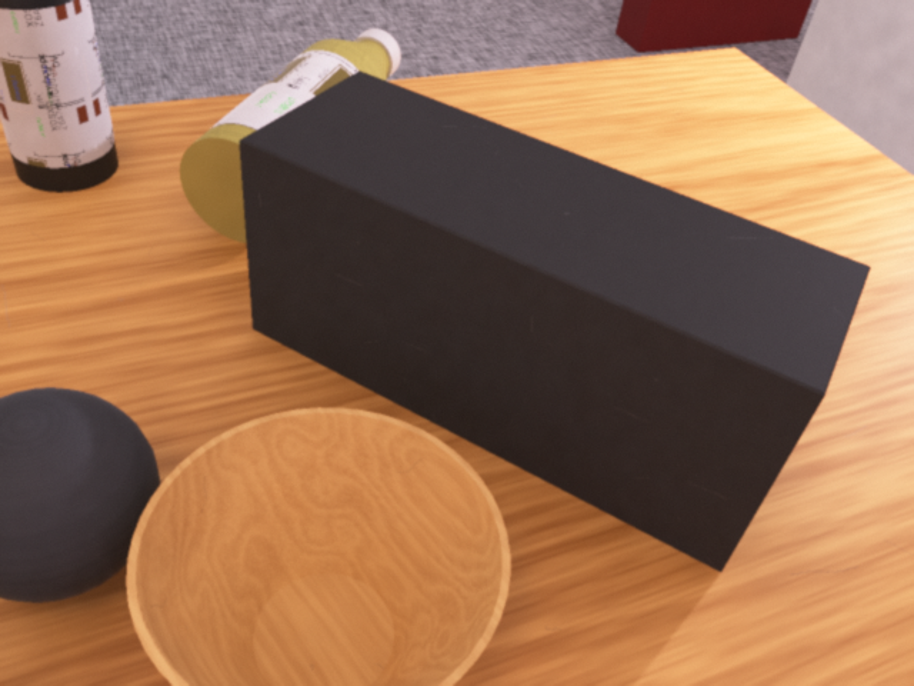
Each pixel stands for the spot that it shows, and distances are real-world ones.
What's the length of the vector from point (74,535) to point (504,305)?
about 15.2cm
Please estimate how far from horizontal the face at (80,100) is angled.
about 90 deg
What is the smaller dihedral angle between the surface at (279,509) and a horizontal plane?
about 59 deg
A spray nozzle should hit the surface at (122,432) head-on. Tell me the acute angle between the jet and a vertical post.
about 50 deg
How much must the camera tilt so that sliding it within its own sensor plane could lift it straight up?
about 43 deg
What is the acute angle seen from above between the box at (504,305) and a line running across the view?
about 30 deg
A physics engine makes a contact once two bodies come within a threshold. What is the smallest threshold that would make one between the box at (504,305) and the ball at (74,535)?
about 9.0cm
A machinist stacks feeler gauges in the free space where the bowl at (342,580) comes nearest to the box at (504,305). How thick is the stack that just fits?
about 4.7cm
